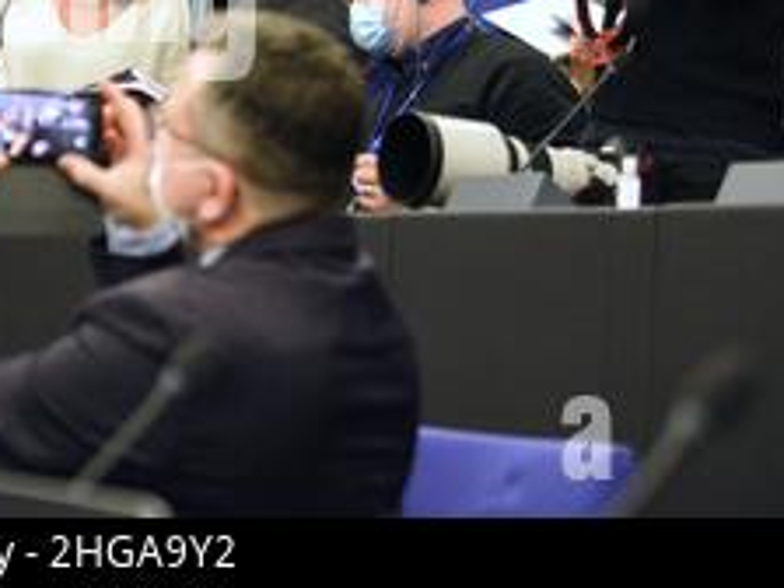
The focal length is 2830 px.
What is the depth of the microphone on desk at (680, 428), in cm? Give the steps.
Edges: (750, 363), (607, 512)
Physical span: about 15.8 cm
Span in pixels = sqrt((750 - 607)^2 + (512 - 363)^2) = 207 px
Depth = focal length * physical span / span in pixels = 2830 * 15.8 / 207 = 216.0 cm
